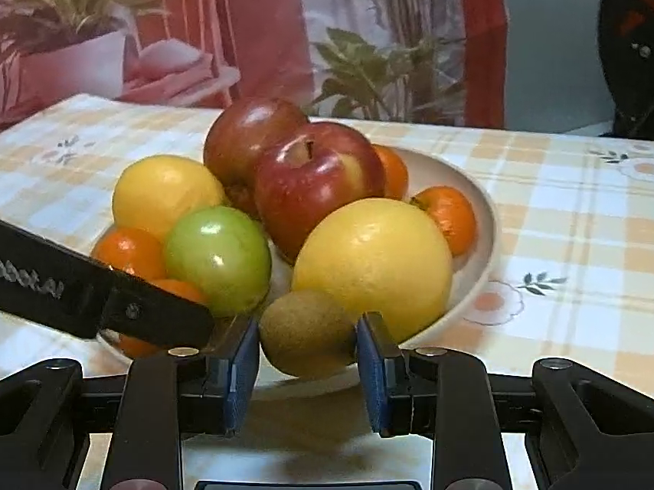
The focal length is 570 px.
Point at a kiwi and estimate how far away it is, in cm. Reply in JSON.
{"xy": [308, 335], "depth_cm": 13.6}
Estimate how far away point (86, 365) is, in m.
0.234
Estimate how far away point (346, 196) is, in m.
0.235
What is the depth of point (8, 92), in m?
0.654
